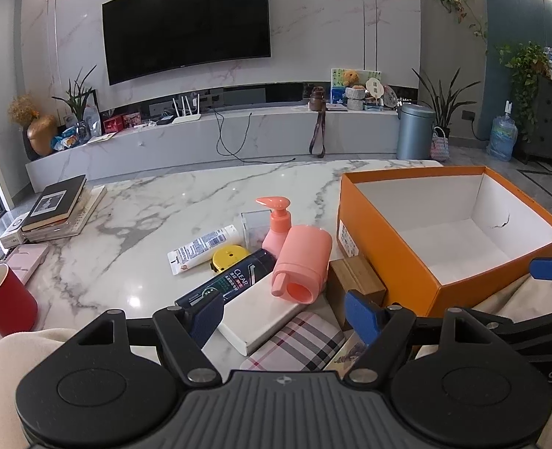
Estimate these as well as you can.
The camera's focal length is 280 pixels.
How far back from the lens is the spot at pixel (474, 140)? 205 centimeters
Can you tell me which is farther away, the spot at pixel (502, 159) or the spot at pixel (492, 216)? The spot at pixel (502, 159)
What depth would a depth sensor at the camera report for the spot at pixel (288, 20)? 152 centimeters
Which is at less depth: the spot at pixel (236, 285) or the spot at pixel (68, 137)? The spot at pixel (236, 285)
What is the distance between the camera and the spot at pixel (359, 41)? 162 centimeters
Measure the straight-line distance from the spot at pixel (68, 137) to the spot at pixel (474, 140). 357 centimeters
